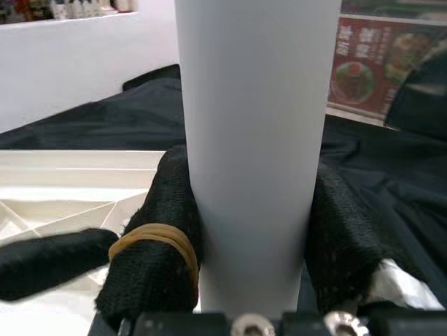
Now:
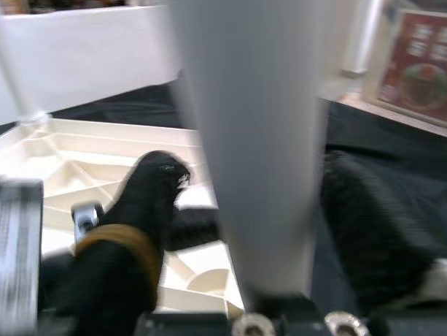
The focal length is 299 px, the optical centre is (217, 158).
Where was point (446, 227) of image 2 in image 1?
[388, 214]
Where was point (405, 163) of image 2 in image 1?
[347, 157]
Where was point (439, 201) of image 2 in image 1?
[379, 190]
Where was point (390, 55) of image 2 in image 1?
hidden
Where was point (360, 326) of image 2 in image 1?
on the gripper
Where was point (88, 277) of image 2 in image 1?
on the gripper
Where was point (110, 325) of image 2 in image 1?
on the gripper
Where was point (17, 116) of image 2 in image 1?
out of view
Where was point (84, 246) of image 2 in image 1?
on the gripper
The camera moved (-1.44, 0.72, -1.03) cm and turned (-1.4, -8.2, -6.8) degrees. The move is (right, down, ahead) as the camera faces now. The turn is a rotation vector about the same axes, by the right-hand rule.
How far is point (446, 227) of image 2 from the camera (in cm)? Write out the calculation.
In image 1: (388, 214)
Lens distortion: small
Corrected for the turn = (388, 214) rotated by (1.4, 8.2, 6.8) degrees = (440, 236)
Parallax in y = 236 - 227 = 9 px, too small to triangulate
Estimated depth ≈ 33.9 cm
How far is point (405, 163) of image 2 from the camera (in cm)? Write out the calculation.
In image 1: (347, 157)
Lens distortion: small
Corrected for the turn = (347, 157) rotated by (1.4, 8.2, 6.8) degrees = (401, 169)
Parallax in y = 169 - 163 = 6 px, too small to triangulate
Estimated depth ≈ 45.6 cm
